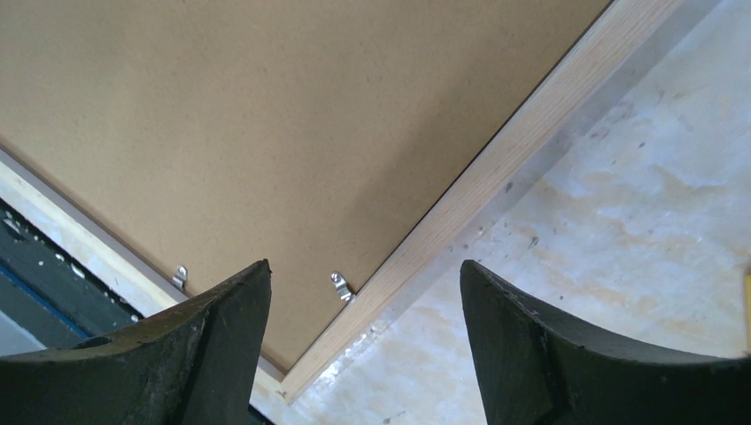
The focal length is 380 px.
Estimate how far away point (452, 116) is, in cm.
16.0
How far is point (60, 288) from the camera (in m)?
0.316
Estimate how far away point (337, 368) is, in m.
0.254
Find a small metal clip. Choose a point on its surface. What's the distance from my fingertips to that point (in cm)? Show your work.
Where the fingertips would meet: at (365, 268), depth ≈ 14.9 cm
Small metal clip: at (340, 282), depth ≈ 21.2 cm
Ahead = object depth - fingertip depth = 21.2 - 14.9 = 6.3 cm
Right of the fingertips ≈ -1.6 cm
Down from the fingertips ≈ 1.7 cm
Total distance = √(ahead² + right² + down²) = √(6.3² + (-1.6)² + 1.7²) = 6.7 cm
